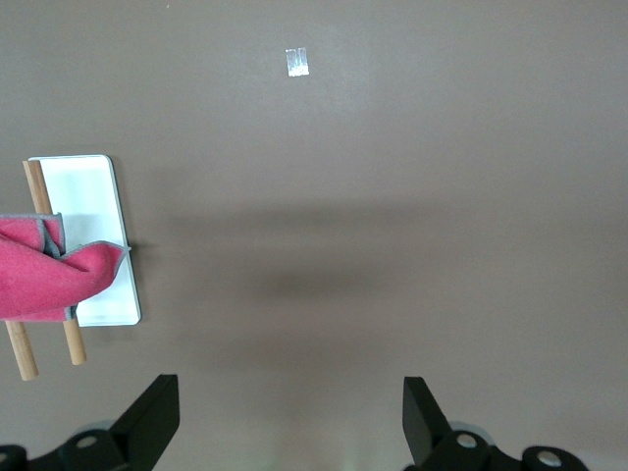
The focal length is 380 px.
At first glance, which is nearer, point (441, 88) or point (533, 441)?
point (441, 88)

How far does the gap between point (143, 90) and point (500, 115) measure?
1.472ft

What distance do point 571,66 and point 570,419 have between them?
1.722 ft

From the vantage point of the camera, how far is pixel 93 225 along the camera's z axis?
0.51 m

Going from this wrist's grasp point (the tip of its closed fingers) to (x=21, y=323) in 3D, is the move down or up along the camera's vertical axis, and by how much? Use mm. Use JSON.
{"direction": "down", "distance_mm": 29}

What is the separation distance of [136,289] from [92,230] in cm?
10.1

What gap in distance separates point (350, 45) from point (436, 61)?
0.347 feet

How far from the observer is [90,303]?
541 millimetres

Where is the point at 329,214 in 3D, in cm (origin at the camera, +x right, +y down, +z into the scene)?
(1.6, -3.4, 51.1)

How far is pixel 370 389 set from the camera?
0.58m

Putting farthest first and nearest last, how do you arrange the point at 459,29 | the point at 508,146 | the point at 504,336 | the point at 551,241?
1. the point at 504,336
2. the point at 551,241
3. the point at 508,146
4. the point at 459,29

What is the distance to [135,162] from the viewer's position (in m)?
0.49

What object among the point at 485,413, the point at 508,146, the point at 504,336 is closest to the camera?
the point at 508,146

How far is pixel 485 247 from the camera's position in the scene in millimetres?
523

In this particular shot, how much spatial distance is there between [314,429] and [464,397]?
242mm

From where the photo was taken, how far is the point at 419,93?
0.47 metres

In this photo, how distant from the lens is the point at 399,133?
483mm

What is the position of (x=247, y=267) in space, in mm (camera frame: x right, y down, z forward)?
(-97, 39, 533)

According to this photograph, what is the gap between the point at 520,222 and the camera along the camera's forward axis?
1.684 feet

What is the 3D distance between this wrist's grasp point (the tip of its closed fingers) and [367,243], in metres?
0.37

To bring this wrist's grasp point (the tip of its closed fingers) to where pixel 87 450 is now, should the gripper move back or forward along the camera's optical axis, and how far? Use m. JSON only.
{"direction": "back", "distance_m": 0.065}

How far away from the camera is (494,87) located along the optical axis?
0.47m

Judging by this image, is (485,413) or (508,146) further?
(485,413)

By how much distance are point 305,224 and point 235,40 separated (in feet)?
0.79

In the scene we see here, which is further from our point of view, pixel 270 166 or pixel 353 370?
pixel 353 370

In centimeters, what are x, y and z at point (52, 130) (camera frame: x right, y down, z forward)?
(-33.9, -14.1, 48.3)

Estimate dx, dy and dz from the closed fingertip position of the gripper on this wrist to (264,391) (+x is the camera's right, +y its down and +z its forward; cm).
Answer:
(-7.1, 17.2, 42.3)
